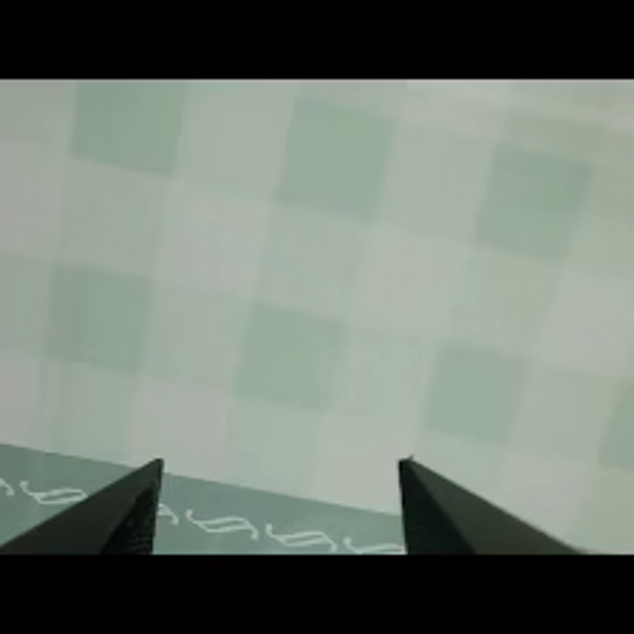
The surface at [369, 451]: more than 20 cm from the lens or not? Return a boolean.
true
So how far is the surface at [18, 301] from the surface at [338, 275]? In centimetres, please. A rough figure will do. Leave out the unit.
13
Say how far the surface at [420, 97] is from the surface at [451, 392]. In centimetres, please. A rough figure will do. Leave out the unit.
12
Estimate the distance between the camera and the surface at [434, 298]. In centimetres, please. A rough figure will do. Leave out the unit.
27
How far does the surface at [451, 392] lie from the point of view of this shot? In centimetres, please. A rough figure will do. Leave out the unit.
28
